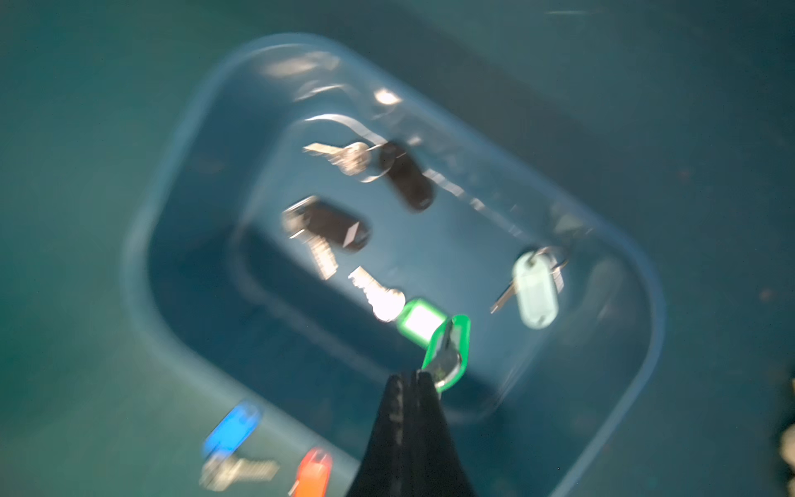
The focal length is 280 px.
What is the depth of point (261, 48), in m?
0.123
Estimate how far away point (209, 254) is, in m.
0.175
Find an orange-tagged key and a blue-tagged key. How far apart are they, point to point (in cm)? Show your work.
Orange-tagged key: pixel (313, 477), depth ≈ 21.7 cm
Blue-tagged key: pixel (233, 430), depth ≈ 21.6 cm
Offset in the image plane ≈ 7.1 cm
Depth offset = 21.7 − 21.6 = 0.1 cm
Straight-line distance = √(offset in the image plane² + depth offset²) = √(7.1² + 0.1²) = 7.1 cm
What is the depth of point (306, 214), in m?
0.195
